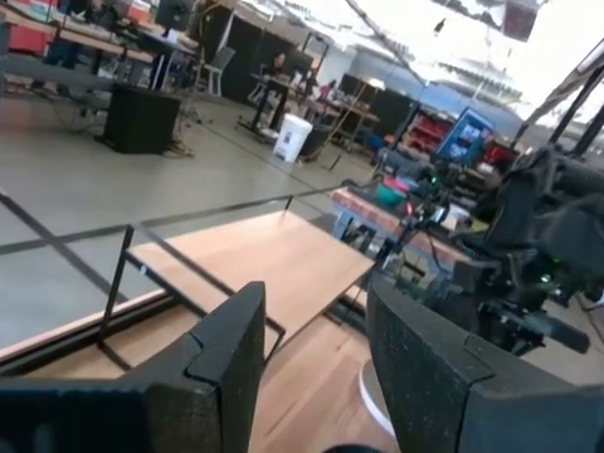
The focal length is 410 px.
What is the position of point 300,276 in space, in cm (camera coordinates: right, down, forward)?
(-0.3, 6.9, 56.3)

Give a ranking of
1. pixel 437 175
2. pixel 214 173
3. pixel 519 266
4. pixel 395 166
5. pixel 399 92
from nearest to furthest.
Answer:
pixel 519 266 → pixel 437 175 → pixel 395 166 → pixel 214 173 → pixel 399 92

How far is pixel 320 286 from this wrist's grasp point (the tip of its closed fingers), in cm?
45.6

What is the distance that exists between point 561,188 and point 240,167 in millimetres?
4553

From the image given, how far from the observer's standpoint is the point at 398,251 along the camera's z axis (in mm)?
1761

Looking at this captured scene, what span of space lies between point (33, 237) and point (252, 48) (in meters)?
4.167

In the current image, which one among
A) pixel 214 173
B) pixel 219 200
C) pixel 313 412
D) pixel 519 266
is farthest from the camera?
pixel 214 173

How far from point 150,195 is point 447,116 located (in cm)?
347.2

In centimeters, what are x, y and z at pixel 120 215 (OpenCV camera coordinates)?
(-121.5, -7.1, 266.4)

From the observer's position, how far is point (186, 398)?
0.041 m

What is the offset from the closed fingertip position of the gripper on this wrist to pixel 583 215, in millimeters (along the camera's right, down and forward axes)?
(276, -31, 307)

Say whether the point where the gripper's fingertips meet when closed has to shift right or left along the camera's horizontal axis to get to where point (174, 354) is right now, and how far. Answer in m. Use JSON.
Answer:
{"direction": "left", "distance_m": 0.026}

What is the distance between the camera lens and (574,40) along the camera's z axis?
158.70 inches

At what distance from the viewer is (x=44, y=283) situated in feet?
5.889

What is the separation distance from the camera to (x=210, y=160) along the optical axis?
4.665 metres

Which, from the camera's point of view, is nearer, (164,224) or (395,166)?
(164,224)

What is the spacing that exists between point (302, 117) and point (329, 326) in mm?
4972

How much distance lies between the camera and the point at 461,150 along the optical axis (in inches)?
122.00

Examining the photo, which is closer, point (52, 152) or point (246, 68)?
point (52, 152)

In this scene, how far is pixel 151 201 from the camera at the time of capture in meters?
3.045

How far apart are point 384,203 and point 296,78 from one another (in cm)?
390.9

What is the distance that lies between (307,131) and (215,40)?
1.697m

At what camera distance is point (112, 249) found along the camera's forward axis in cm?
228.1

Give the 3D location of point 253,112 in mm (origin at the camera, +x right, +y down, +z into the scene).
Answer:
(-697, -1626, 5809)

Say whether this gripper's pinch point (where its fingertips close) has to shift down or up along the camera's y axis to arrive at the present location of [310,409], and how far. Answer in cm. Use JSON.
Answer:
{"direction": "down", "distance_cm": 23.0}

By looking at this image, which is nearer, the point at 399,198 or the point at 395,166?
the point at 399,198

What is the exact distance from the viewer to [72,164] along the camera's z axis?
10.017ft
